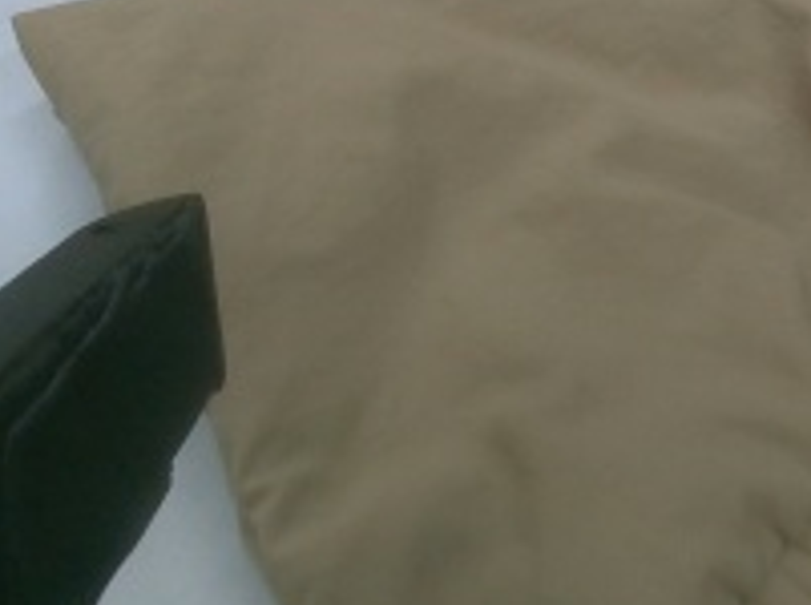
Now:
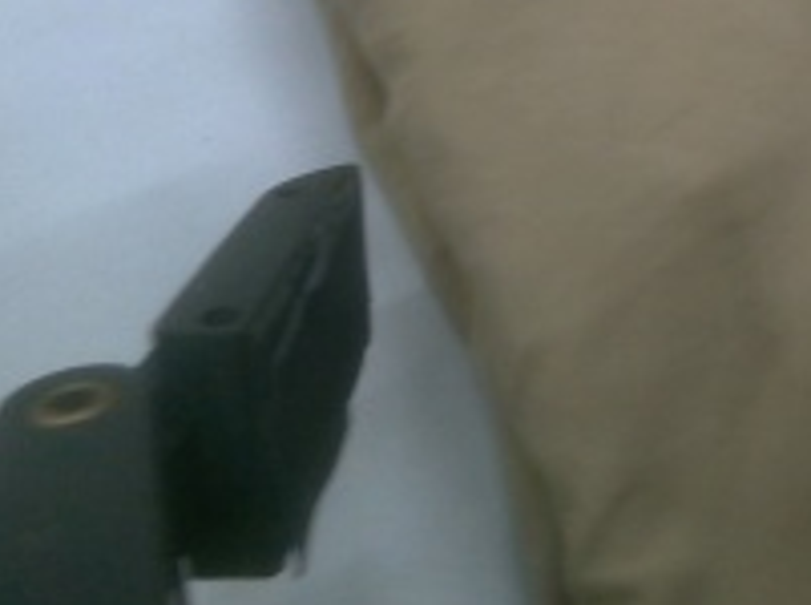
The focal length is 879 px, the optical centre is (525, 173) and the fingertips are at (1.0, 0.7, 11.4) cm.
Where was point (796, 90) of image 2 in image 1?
[399, 183]
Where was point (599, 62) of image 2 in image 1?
[264, 189]
